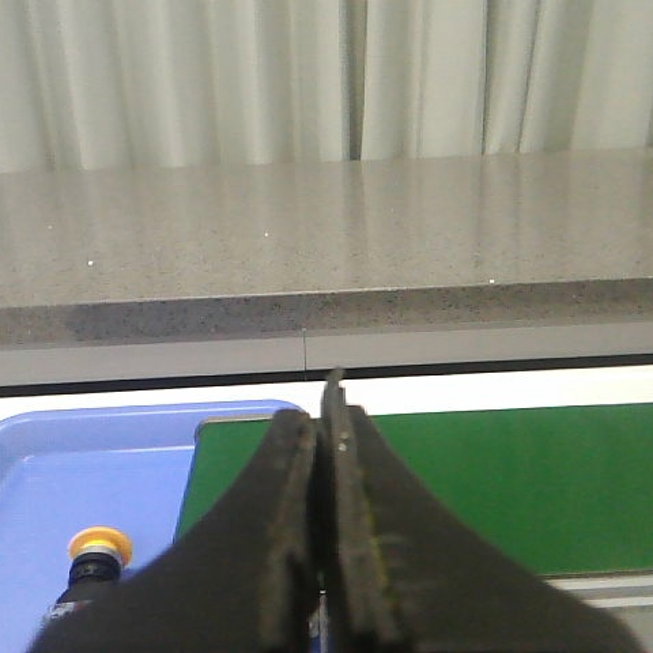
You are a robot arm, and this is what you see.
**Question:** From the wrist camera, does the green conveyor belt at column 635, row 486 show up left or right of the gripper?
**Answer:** My answer: right.

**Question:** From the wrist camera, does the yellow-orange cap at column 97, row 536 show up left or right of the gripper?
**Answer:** My answer: left.

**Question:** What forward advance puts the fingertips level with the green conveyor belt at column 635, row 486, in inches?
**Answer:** About 8.9 inches along the axis.

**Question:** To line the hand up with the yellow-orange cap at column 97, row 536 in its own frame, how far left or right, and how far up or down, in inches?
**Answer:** It's 5.2 inches left and 8.2 inches down in the gripper's frame.

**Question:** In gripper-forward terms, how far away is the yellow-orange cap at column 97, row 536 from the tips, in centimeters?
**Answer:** That'd be 24.1 centimeters.

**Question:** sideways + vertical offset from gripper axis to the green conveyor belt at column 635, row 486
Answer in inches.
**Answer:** Shift 7.3 inches right and 6.4 inches down.

